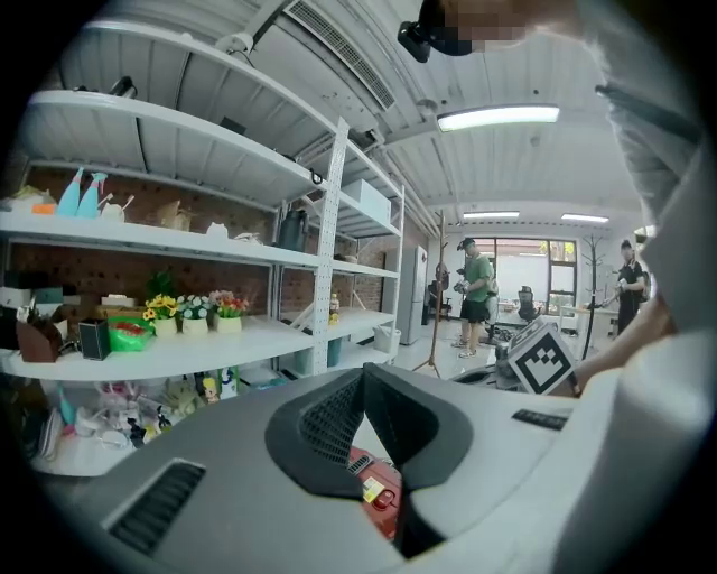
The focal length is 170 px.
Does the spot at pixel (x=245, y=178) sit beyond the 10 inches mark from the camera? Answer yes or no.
Yes
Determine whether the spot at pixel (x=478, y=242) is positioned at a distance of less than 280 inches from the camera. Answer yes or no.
Yes
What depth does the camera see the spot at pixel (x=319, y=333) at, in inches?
35.8 inches
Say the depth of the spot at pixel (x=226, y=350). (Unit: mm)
564 millimetres
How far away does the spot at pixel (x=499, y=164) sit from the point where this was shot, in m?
1.869 metres
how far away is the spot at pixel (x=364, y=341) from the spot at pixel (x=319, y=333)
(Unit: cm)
162.6 centimetres
